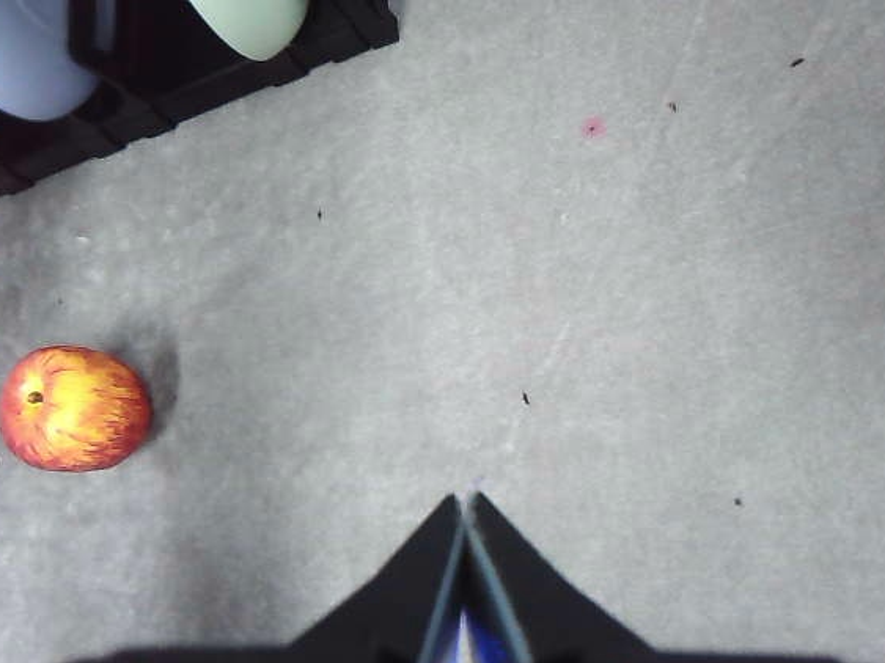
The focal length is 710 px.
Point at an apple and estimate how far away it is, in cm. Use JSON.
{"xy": [74, 409], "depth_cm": 38.3}
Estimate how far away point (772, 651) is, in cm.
28.0
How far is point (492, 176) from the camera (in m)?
0.356
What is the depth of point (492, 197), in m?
0.355
